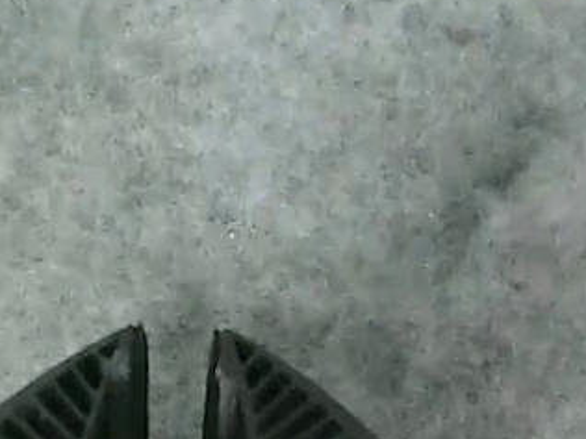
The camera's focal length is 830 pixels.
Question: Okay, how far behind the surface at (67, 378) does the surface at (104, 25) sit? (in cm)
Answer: By about 4.0 cm.

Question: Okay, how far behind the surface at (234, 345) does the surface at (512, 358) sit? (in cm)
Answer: By about 3.7 cm.

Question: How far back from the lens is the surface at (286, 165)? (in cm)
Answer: Close to 15.8 cm.

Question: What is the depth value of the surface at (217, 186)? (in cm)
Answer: About 15.4 cm from the camera.

